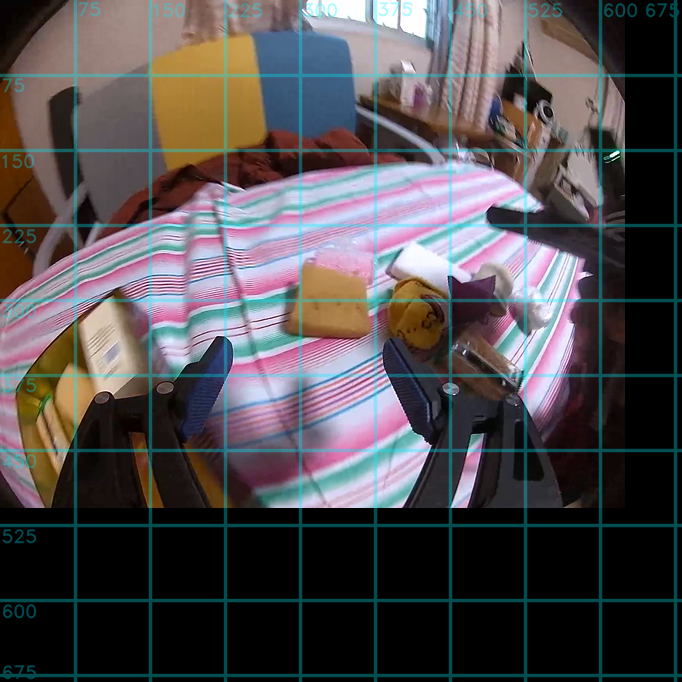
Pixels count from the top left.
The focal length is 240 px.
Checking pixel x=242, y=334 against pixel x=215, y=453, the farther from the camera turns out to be pixel x=242, y=334.
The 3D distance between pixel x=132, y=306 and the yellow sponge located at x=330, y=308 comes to 19cm.
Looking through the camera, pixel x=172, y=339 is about 21cm away.
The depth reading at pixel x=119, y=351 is 15cm.
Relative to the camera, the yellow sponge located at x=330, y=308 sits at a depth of 21cm.
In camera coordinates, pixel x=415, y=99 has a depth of 89cm.
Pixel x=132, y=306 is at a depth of 18cm.
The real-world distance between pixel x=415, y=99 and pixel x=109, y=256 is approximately 135cm.
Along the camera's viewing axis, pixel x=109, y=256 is 29cm out.
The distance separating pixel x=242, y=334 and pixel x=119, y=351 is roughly 12cm.
